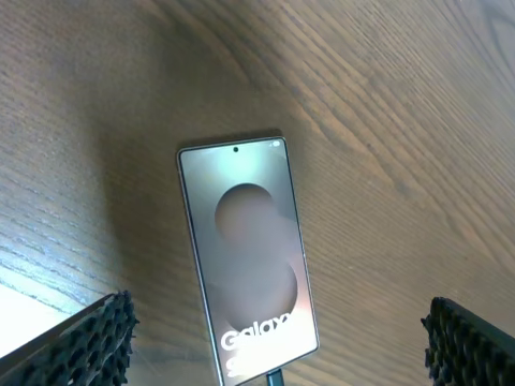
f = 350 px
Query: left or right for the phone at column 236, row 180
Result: left
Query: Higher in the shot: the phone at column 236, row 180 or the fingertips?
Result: the phone at column 236, row 180
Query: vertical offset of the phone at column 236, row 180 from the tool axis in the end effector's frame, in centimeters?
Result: down: 2.1 centimetres
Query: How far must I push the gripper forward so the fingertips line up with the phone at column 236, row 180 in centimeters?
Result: 14.0 centimetres
